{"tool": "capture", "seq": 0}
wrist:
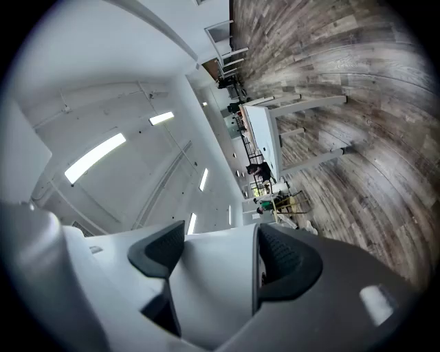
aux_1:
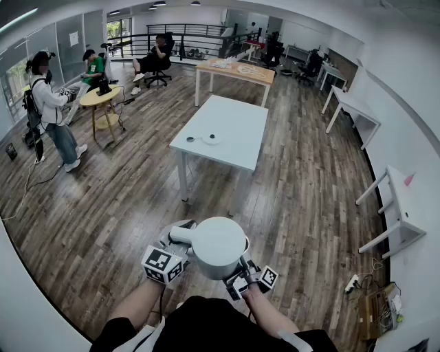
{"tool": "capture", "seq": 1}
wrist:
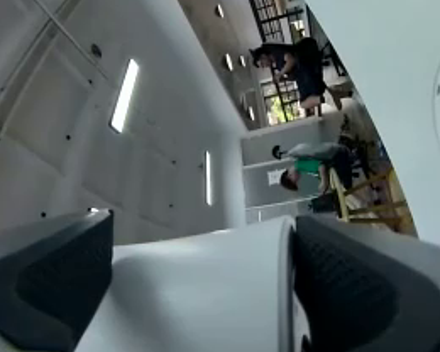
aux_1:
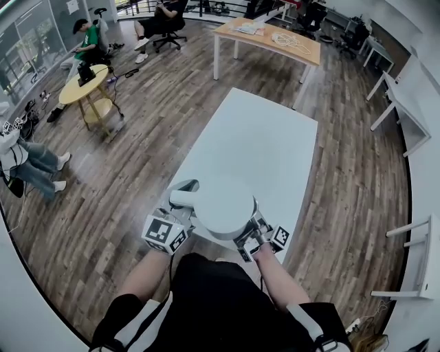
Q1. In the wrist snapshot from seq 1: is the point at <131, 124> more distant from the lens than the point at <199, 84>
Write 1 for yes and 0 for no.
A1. 0

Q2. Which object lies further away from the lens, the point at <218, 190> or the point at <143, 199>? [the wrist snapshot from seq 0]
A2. point at <218, 190>

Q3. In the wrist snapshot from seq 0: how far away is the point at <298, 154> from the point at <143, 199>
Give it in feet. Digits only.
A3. 10.9

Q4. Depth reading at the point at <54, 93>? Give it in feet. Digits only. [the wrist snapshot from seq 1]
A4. 8.6

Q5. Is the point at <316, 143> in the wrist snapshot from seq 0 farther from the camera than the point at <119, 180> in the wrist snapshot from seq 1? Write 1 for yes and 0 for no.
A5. 0

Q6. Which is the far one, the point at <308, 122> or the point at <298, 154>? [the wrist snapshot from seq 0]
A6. point at <298, 154>

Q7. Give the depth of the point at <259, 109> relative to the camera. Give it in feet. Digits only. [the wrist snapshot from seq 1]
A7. 20.1

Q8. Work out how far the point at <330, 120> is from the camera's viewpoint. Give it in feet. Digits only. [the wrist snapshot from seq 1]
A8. 19.1

